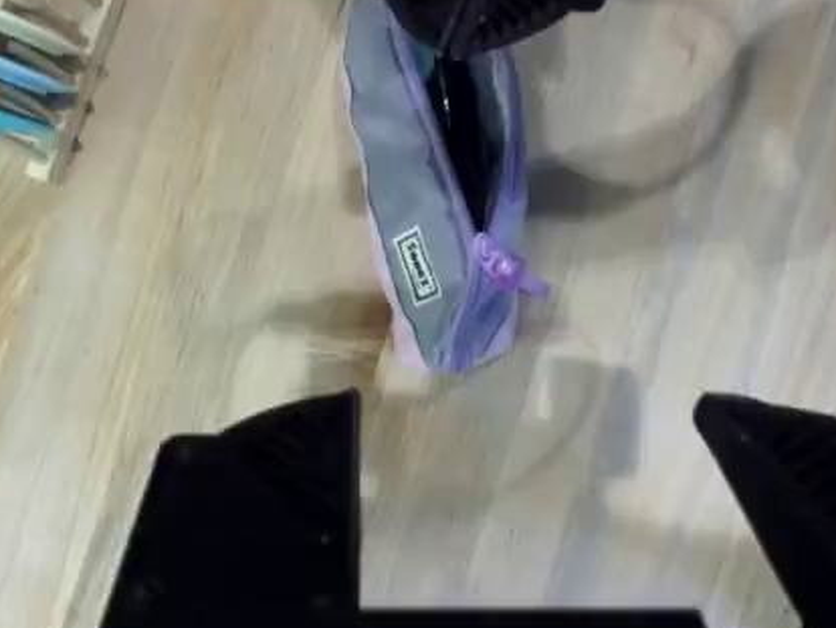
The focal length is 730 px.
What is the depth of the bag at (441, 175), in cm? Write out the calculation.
Actual size ≈ 8.6 cm
Opposite edges: (365, 185), (523, 166)
Apparent size = sqrt((523 - 365)^2 + (185 - 166)^2) = 159 px
Depth = focal length * actual size / apparent size = 730 * 8.6 / 159 = 39.5 cm
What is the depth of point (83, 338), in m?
0.467
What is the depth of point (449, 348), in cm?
39.2
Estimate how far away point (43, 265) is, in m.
0.470
